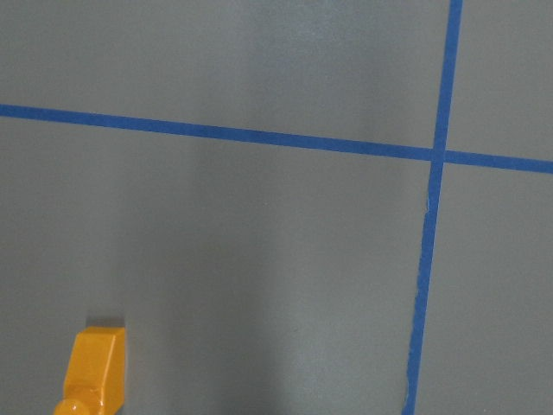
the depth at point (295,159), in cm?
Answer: 32.4 cm
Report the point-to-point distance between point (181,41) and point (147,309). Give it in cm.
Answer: 22.1 cm
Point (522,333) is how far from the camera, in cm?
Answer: 32.1 cm
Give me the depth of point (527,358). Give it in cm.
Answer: 32.1 cm
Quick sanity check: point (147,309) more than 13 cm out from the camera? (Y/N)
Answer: Y
